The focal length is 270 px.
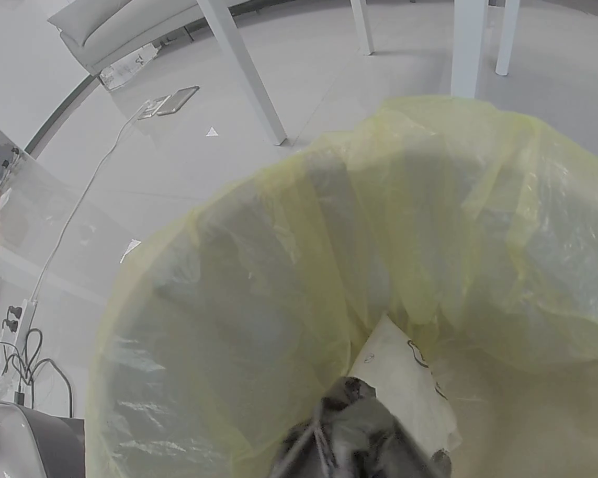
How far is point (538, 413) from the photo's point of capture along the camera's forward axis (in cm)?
17.1

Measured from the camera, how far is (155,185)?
632mm

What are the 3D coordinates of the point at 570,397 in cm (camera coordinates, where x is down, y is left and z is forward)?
(16.1, -27.7, 16.1)

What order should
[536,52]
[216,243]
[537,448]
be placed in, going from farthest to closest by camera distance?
[536,52] → [537,448] → [216,243]

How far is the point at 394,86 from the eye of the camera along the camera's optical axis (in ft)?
1.708

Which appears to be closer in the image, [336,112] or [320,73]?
[336,112]

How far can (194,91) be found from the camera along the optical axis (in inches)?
34.16

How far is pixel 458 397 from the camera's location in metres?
0.213

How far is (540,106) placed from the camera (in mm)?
366

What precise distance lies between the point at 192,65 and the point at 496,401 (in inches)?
56.95

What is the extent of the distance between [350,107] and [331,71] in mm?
193

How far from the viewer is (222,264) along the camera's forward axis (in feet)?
0.357

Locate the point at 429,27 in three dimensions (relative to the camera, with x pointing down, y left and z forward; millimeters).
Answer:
(-656, -356, 651)

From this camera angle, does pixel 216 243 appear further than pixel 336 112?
No

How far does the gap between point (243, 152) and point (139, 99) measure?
93.7 cm

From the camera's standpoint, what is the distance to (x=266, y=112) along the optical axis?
1.550 feet

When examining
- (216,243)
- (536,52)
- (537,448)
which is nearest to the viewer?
(216,243)

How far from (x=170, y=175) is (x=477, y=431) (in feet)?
2.395

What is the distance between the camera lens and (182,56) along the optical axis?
126.5 cm

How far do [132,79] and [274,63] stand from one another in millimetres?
1254

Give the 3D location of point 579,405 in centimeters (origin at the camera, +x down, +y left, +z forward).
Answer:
(16.8, -28.7, 15.2)

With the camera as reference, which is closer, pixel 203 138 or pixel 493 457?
pixel 493 457

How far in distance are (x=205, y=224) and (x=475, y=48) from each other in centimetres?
26.4
